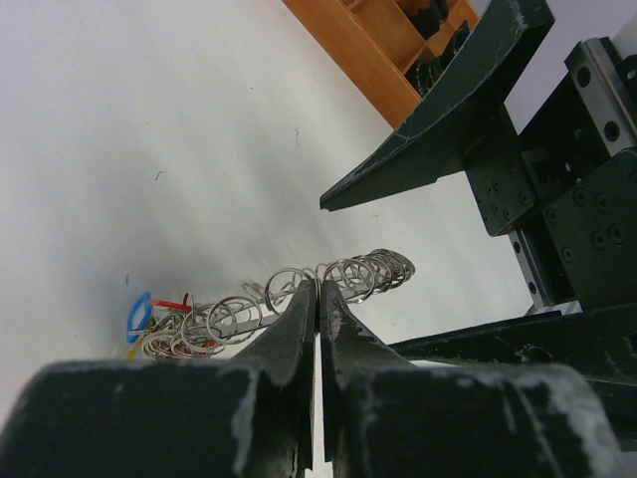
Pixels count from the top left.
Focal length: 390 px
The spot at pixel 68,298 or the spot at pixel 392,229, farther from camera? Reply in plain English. The spot at pixel 392,229, I'd say.
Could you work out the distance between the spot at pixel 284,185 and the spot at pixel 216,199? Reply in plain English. Somewhere around 65 mm.
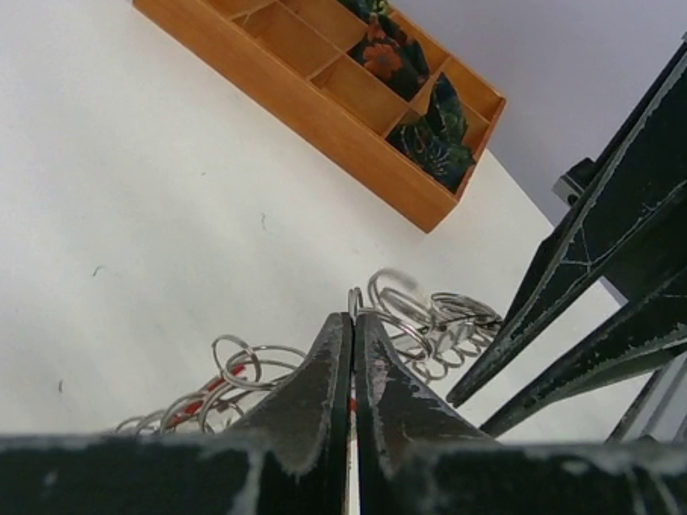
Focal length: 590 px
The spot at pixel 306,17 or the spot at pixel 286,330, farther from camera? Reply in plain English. The spot at pixel 306,17, I'd say.
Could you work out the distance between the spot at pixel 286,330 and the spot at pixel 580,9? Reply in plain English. Somewhere around 520 mm.
